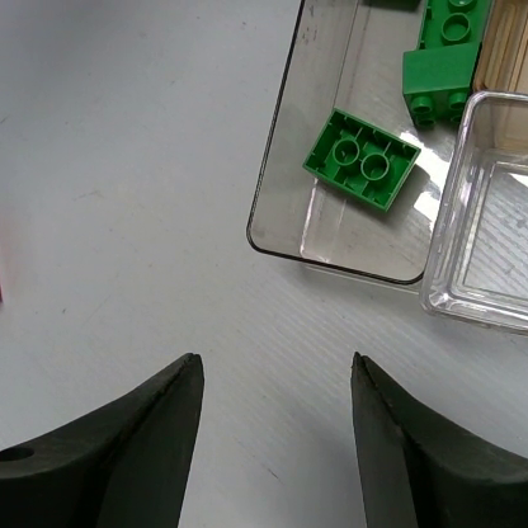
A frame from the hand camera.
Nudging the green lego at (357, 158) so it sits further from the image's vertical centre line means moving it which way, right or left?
right
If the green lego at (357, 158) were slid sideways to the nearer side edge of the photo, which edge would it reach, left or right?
right
